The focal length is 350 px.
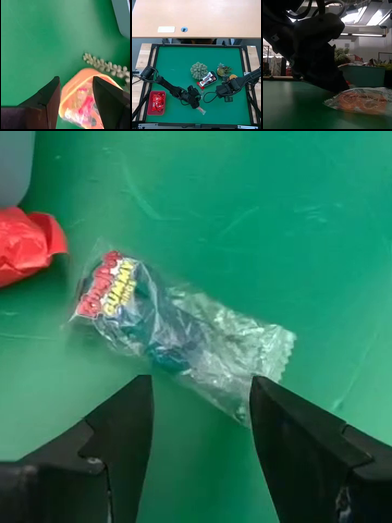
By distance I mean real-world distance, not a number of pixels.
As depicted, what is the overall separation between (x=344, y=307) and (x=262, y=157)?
0.285 feet

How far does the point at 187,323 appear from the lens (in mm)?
119

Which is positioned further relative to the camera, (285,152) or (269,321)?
(285,152)

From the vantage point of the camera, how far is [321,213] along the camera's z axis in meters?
0.17

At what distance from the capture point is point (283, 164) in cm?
18.1

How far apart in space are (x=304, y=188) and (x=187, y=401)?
0.408 ft

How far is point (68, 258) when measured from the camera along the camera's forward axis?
12.3 centimetres

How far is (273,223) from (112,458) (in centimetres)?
13.0

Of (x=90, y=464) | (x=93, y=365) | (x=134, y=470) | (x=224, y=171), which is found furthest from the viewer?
(x=224, y=171)

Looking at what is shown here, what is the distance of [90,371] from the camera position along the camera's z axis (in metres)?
0.11

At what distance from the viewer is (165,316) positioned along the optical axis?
114mm

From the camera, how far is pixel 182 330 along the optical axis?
0.12m

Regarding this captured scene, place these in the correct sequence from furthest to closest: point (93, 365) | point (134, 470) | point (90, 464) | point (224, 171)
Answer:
point (224, 171)
point (93, 365)
point (134, 470)
point (90, 464)

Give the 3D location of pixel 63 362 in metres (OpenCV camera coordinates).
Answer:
(-0.041, 0.011, 0.105)

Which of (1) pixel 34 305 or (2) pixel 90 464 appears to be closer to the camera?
(2) pixel 90 464

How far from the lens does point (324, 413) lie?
0.08m

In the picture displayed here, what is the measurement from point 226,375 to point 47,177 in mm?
106

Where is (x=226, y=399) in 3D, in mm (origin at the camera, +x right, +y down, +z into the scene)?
(10, 23, 114)

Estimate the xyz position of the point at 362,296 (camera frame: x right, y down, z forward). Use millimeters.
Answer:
(68, -12, 153)

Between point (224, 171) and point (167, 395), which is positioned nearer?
point (167, 395)

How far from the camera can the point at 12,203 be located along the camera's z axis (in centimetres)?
11.6

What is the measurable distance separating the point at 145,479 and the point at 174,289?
0.06 m

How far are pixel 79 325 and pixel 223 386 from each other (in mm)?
51
